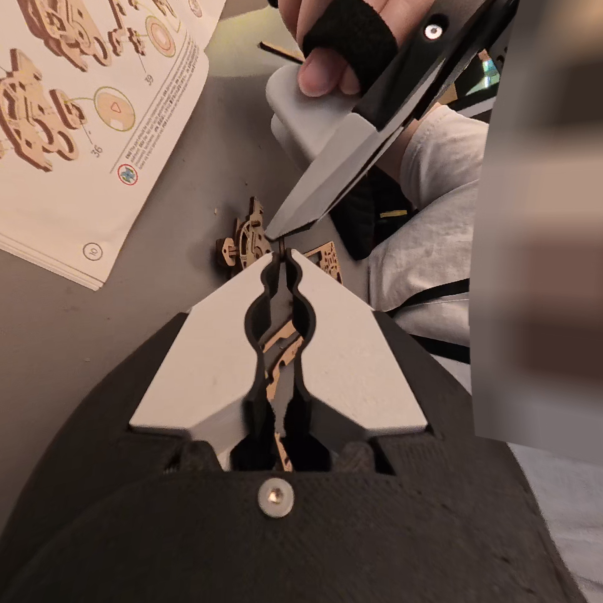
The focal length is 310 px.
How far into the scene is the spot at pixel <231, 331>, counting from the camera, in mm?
89 mm, roughly.
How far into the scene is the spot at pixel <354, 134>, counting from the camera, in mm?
124 mm, roughly.
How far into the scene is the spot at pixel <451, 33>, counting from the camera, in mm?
108 mm, roughly.
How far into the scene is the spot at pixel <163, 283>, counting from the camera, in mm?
132 mm, roughly.
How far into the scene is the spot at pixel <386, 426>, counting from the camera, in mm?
67 mm, roughly.
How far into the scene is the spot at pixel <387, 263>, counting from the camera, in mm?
396 mm, roughly.
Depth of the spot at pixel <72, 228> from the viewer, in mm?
Close to 99 mm.
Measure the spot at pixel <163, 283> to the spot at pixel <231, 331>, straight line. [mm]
Somewhere around 61 mm.
